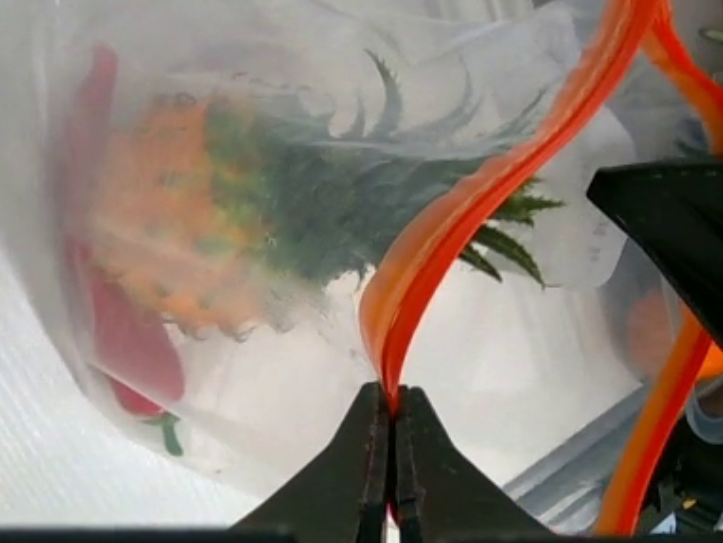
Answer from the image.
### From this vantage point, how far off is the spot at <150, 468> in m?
Approx. 0.377 metres.

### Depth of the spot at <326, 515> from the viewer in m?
Approx. 0.082 metres.

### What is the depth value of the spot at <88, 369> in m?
Approx. 0.354 metres.

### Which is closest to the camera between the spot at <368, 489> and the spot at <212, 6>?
The spot at <368, 489>.

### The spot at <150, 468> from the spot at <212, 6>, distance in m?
Approx. 0.229 metres.

